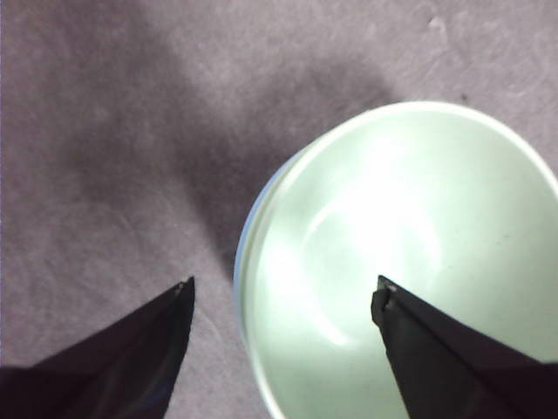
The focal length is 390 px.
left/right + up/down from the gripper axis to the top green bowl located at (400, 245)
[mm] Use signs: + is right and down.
[64, 24]
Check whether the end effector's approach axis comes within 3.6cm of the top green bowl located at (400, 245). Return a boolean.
False
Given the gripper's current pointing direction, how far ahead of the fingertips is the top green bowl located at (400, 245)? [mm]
85
